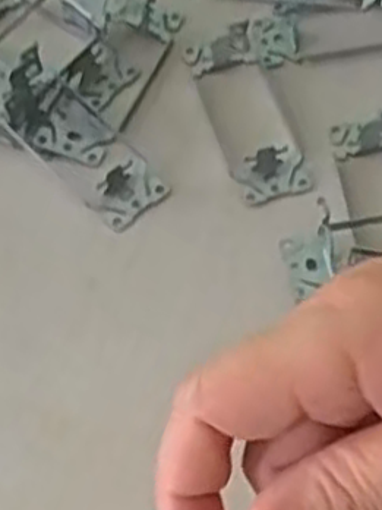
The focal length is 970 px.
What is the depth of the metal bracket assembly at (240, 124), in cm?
45.7
